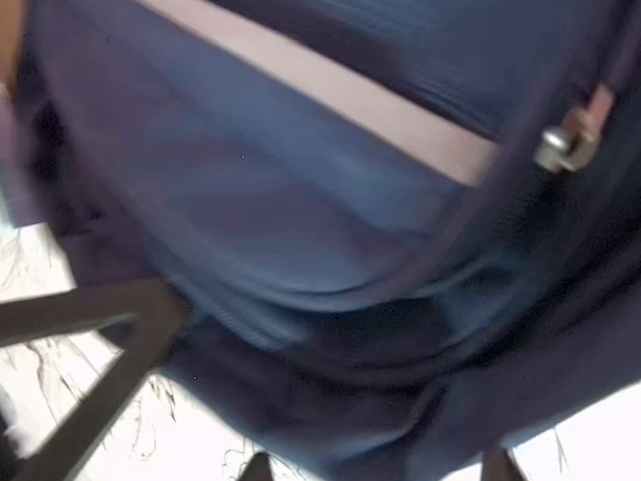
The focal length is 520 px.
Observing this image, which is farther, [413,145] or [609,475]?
[609,475]

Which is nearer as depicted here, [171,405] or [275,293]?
[275,293]

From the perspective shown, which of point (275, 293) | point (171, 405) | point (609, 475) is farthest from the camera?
point (171, 405)

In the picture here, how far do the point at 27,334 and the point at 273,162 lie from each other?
0.077 meters

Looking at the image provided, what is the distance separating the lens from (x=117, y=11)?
163 millimetres

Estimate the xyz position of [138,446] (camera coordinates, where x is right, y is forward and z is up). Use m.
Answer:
(-0.128, 0.406, -0.136)

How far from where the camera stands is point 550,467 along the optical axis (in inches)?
8.18

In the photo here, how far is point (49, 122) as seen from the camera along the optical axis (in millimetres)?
227

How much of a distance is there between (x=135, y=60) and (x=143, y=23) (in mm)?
15

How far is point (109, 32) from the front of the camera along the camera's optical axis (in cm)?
17.1

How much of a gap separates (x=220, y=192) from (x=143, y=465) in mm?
328

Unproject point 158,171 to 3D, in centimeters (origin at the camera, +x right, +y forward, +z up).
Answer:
(-4.6, 15.5, 1.9)

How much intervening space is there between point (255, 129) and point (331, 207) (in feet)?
0.096

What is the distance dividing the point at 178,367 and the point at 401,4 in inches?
4.54

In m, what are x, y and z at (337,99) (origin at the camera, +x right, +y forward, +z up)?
(0.004, 0.111, 0.029)

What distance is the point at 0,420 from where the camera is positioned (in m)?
0.149

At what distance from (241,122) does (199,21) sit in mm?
28

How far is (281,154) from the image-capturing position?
127 mm

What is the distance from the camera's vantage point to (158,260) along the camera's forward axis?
16.7 centimetres

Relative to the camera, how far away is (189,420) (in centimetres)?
35.9

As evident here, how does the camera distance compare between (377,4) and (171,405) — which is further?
(171,405)

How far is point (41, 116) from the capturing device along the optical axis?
0.229 m

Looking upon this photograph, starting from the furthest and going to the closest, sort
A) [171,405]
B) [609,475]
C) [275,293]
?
[171,405], [609,475], [275,293]
